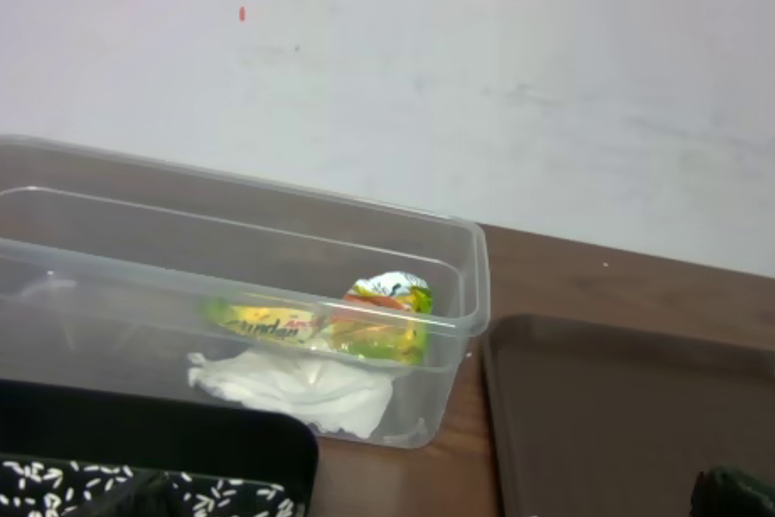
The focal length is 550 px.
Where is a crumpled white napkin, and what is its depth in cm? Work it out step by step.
Position in the image: (302, 386)
Endpoints: (189, 361), (384, 410)
Apparent size = sqrt((384 - 189)**2 + (410 - 361)**2) = 201 px
True size ~ 10.5 cm
Depth = focal length * true size / apparent size = 550 * 10.5 / 201 = 28.7 cm
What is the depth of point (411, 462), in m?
0.312
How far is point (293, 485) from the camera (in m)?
0.276
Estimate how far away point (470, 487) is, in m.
0.304
